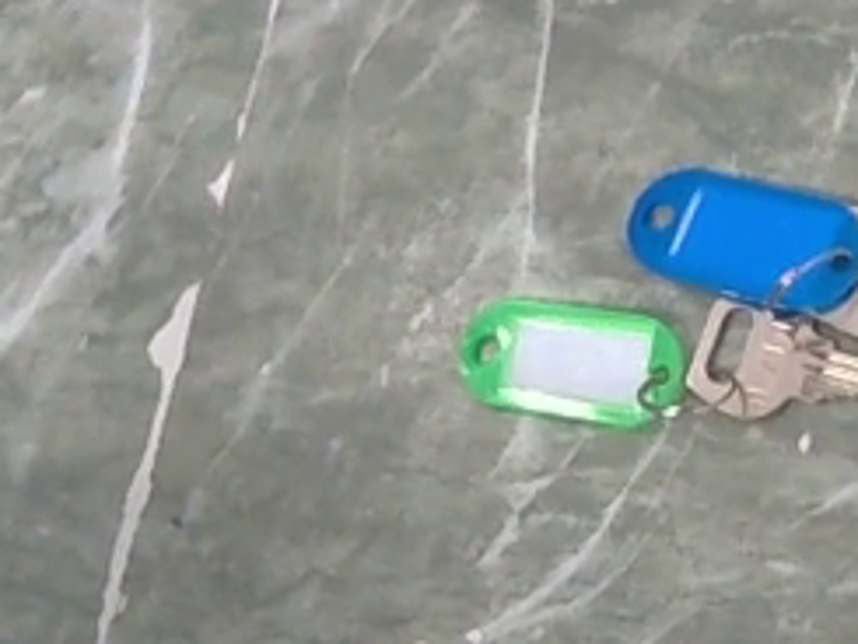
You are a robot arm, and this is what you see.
**Is the green-tagged key at [590, 365] narrower than 2 inches or not? Reply YES or NO.**
YES

**Which way, left or right, should the blue-tagged key at [730, 236] be dragged across the image to reach the green-tagged key at [590, 365]?**
left

**Vertically in the image, from the green-tagged key at [590, 365] to the blue-tagged key at [730, 236]: up or down?**
up

